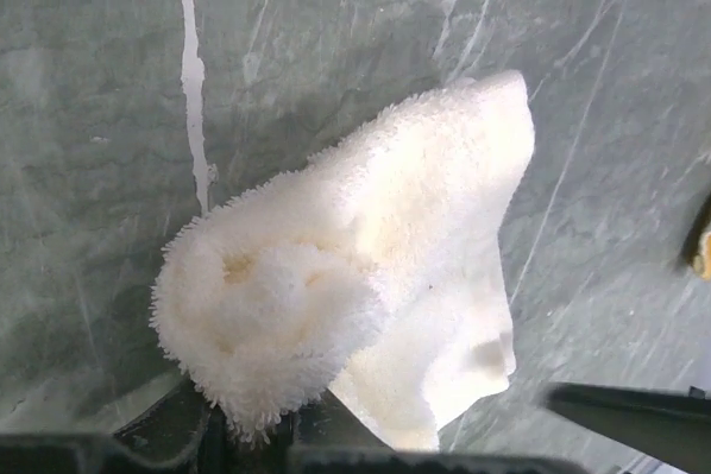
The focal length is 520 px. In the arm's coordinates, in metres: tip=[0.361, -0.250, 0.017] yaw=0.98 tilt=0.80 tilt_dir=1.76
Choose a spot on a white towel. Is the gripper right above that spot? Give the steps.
White towel: pixel (328, 290)
Where the gripper would land: (239, 330)
Offset right in the picture ≈ -0.003 m
Offset up in the picture ≈ 0.028 m
Picture right, in the arm's axes = (cos(yaw), sin(yaw)) = (cos(0.98), sin(0.98)) = (0.557, 0.830)
Picture up, in the arm's axes = (-sin(yaw), cos(yaw)) = (-0.830, 0.557)
Move = offset right × picture right + offset up × picture up = -0.003 × (0.557, 0.830) + 0.028 × (-0.830, 0.557) = (-0.025, 0.013) m
New position = tip + move = (0.361, -0.250) + (-0.025, 0.013) = (0.336, -0.237) m
Length of the move = √((-0.025)² + 0.013²) = 0.028 m
Lined up (within 0.02 m)? 0.028 ≥ 0.02, so no
